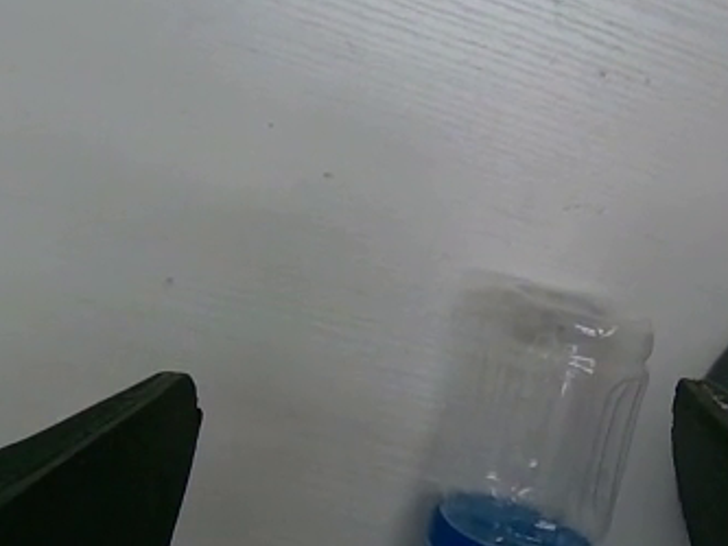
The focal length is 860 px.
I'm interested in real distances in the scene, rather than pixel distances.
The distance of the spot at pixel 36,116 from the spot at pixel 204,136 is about 0.06 meters.
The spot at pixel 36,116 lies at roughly 0.33 meters from the camera.
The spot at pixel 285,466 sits 0.36 meters from the camera.
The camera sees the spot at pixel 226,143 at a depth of 0.34 meters.
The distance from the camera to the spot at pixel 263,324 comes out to 0.35 meters.
